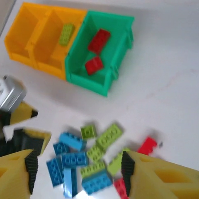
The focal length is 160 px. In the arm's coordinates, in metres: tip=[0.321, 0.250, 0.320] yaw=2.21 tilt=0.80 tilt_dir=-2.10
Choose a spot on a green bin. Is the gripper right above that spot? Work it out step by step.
Green bin: pixel (110, 82)
Going straight down, the gripper lands at: (129, 146)
Gap right in the picture ≈ -0.028 m
Gap up in the picture ≈ 0.140 m
Picture right, in the arm's axes = (cos(yaw), sin(yaw)) = (cos(2.21), sin(2.21)) = (-0.597, 0.803)
Picture up, in the arm's axes = (-sin(yaw), cos(yaw)) = (-0.803, -0.597)
Move = gap right × picture right + gap up × picture up = -0.028 × (-0.597, 0.803) + 0.140 × (-0.803, -0.597) = (-0.096, -0.106) m
Target = tip + move = (0.321, 0.250) + (-0.096, -0.106) = (0.225, 0.144) m
Distance to move = √((-0.096)² + (-0.106)²) = 0.143 m
Lined up (within 0.02 m)? 0.143 ≥ 0.02, so no
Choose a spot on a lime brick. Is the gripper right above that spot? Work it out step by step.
Lime brick: pixel (66, 34)
Going straight down, the gripper lands at: (129, 146)
Gap right in the picture ≈ -0.152 m
Gap up in the picture ≈ 0.317 m
Picture right, in the arm's axes = (cos(yaw), sin(yaw)) = (cos(2.21), sin(2.21)) = (-0.597, 0.803)
Picture up, in the arm's axes = (-sin(yaw), cos(yaw)) = (-0.803, -0.597)
Move = gap right × picture right + gap up × picture up = -0.152 × (-0.597, 0.803) + 0.317 × (-0.803, -0.597) = (-0.164, -0.311) m
Target = tip + move = (0.321, 0.250) + (-0.164, -0.311) = (0.157, -0.061) m
Distance to move = √((-0.164)² + (-0.311)²) = 0.352 m
Lined up (within 0.02 m)? 0.352 ≥ 0.02, so no
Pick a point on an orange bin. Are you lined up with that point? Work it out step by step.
Orange bin: pixel (43, 58)
Going straight down, the gripper lands at: (129, 146)
Gap right in the picture ≈ -0.228 m
Gap up in the picture ≈ 0.253 m
Picture right, in the arm's axes = (cos(yaw), sin(yaw)) = (cos(2.21), sin(2.21)) = (-0.597, 0.803)
Picture up, in the arm's axes = (-sin(yaw), cos(yaw)) = (-0.803, -0.597)
Move = gap right × picture right + gap up × picture up = -0.228 × (-0.597, 0.803) + 0.253 × (-0.803, -0.597) = (-0.067, -0.334) m
Target = tip + move = (0.321, 0.250) + (-0.067, -0.334) = (0.254, -0.084) m
Distance to move = √((-0.067)² + (-0.334)²) = 0.341 m
Lined up (within 0.02 m)? 0.341 ≥ 0.02, so no
